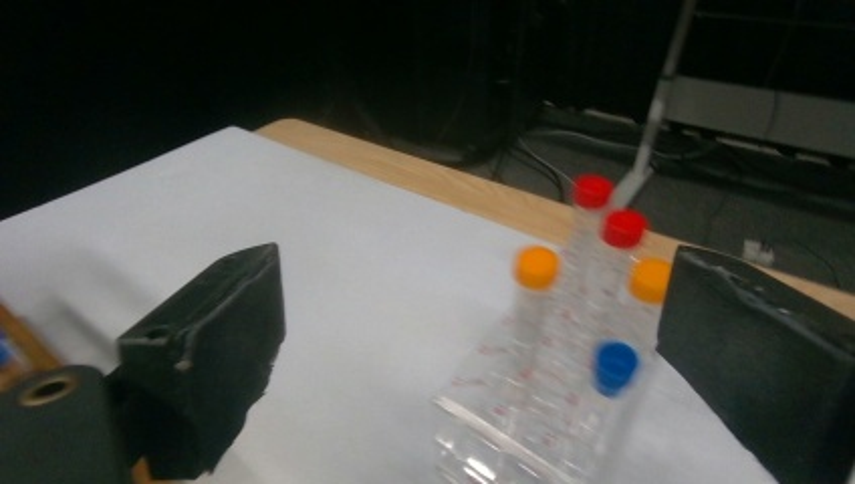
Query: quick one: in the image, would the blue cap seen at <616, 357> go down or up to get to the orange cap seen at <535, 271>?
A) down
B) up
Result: B) up
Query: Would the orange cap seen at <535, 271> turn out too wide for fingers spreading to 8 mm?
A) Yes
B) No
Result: A) Yes
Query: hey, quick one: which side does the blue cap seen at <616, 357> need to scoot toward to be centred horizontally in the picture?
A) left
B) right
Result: A) left
